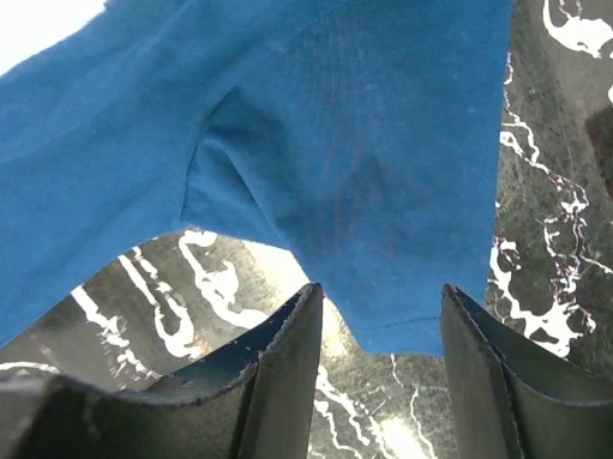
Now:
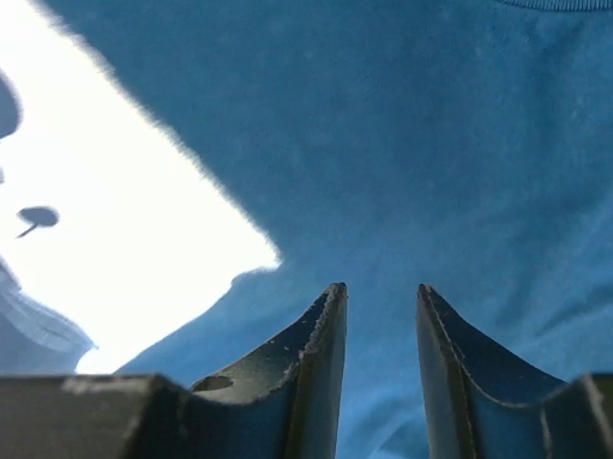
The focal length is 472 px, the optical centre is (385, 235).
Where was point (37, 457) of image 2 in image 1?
on the gripper
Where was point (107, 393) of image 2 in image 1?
on the gripper
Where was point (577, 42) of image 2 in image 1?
out of view
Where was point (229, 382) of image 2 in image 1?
on the gripper
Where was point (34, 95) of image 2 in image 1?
out of view
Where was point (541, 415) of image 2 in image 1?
on the gripper
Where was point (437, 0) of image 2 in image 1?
out of view
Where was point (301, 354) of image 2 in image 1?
on the gripper
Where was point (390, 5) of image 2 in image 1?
out of view
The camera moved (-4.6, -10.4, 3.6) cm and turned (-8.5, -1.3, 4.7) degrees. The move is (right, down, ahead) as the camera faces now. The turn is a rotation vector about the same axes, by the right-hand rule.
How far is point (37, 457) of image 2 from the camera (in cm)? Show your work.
Same point in image 1: it moves with the camera, so can't triangulate
Depth ≈ 3.1 cm
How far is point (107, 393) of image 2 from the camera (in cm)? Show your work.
Same point in image 1: it moves with the camera, so can't triangulate
Depth ≈ 3.3 cm
